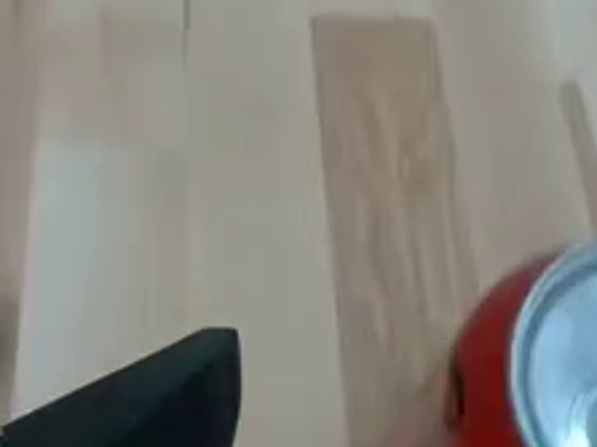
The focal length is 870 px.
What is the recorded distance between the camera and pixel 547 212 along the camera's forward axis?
0.957 ft

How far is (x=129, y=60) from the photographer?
0.303 meters

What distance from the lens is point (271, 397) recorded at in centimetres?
25.3

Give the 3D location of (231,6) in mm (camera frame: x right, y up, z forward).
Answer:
(-23, 78, 318)

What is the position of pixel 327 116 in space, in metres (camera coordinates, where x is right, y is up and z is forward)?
(0.011, 0.037, 0.300)

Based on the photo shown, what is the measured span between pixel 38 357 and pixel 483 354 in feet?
0.494

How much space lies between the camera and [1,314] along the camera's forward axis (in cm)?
25.8

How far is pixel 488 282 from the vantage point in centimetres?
27.7

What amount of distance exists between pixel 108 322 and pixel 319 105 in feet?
0.333

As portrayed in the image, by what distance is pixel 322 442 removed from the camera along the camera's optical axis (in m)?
0.248

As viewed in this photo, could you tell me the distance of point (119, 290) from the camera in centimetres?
26.5

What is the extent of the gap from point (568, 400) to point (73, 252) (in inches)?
6.88

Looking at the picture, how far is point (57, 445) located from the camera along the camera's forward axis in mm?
77

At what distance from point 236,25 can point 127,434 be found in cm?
25.1

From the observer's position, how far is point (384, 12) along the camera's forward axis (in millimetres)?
325

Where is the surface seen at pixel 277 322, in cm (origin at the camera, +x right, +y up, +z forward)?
(-0.5, -3.0, 26.4)
